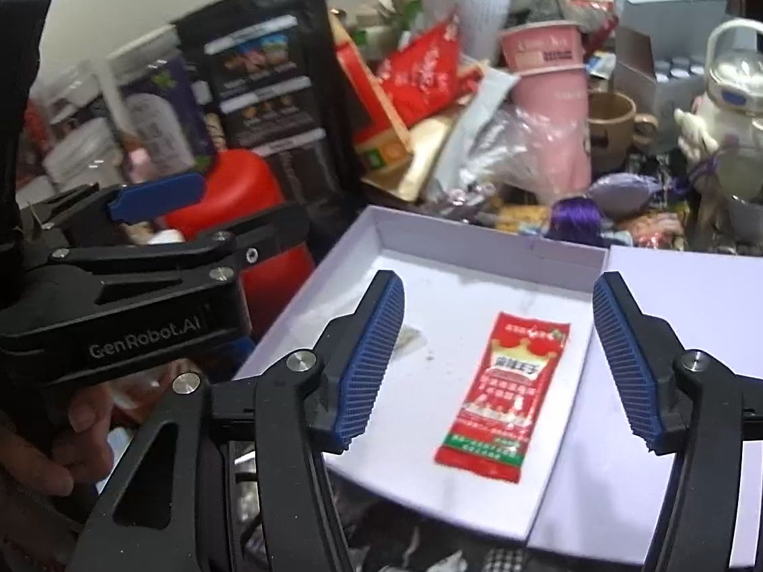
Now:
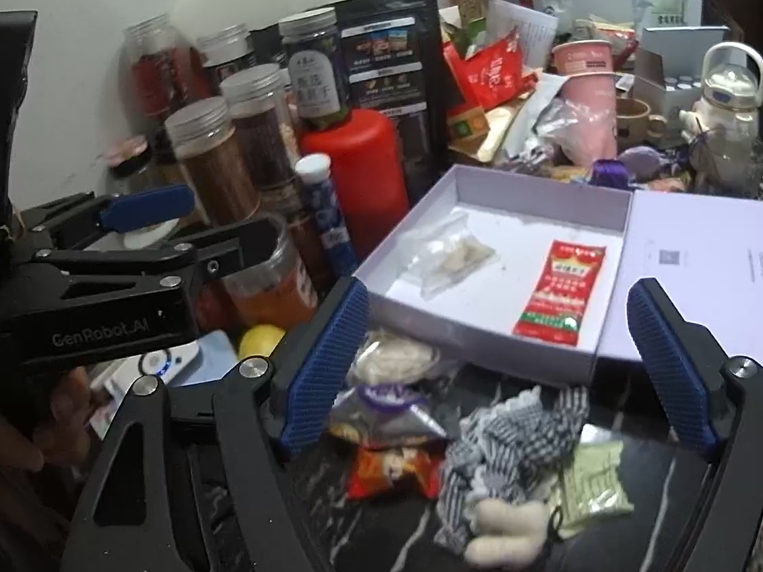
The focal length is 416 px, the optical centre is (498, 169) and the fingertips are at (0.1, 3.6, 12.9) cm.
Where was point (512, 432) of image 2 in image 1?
out of view
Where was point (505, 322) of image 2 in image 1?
[424, 446]
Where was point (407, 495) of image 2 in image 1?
out of view
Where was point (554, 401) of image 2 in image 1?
[480, 570]
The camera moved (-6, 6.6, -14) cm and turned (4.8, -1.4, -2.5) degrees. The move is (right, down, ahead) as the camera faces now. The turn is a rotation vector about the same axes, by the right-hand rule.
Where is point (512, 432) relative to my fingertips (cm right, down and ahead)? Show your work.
In image 1: out of view, so can't triangulate
Estimated depth ≈ 23.4 cm
Right of the camera ≈ 0.9 cm
Down from the camera ≈ 17.3 cm
Offset = (right, down, depth) - fingertips = (0.9, 17.3, 23.4) - (0.1, 3.6, 12.9) = (0.8, 13.7, 10.5) cm
Between the fingers? no
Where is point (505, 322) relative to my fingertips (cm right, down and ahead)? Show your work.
In image 1: (424, 446)
Lens distortion: too large to triangulate
Estimated depth ≈ 36.5 cm
Right of the camera ≈ 0.6 cm
Down from the camera ≈ 14.2 cm
Offset = (right, down, depth) - fingertips = (0.6, 14.2, 36.5) - (0.1, 3.6, 12.9) = (0.5, 10.6, 23.6) cm
Between the fingers? no
